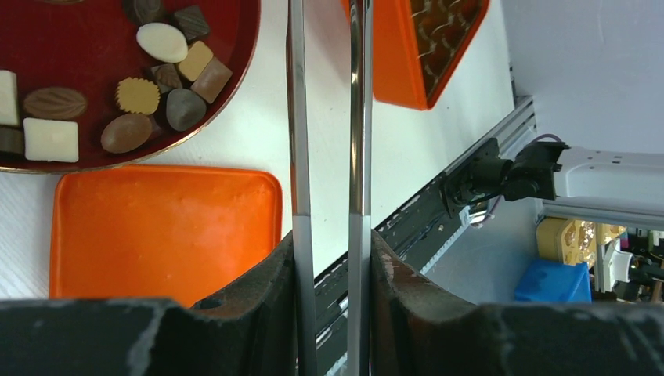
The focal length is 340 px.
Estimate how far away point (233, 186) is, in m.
0.33
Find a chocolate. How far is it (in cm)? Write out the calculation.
Position in the image: (208, 85)
Opposite edges: (200, 96), (223, 65)
Size in the image = √((223 − 200)² + (96 − 65)²) = 39 px
True size ≈ 3.5 cm
Distance = focal length × true size / size in the image = 340 × 3.5 / 39 = 30.5 cm
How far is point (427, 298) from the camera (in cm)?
7.5
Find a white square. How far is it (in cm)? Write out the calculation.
Position in the image: (52, 135)
Opposite edges: (50, 161), (52, 121)
Size in the image = √((52 − 50)² + (161 − 121)²) = 40 px
True size ≈ 2.7 cm
Distance = focal length × true size / size in the image = 340 × 2.7 / 40 = 23.0 cm
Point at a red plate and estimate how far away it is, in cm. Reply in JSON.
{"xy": [70, 47], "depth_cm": 23.9}
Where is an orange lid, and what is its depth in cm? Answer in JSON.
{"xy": [164, 229], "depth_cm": 29.1}
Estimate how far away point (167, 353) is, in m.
0.03
